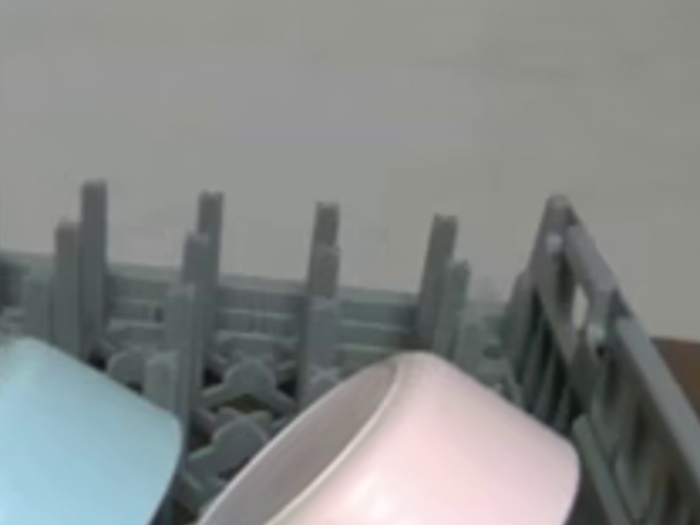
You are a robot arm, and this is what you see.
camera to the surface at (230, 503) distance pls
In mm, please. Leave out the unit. 306
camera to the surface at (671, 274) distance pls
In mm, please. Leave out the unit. 623
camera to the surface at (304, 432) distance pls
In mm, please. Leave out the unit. 311
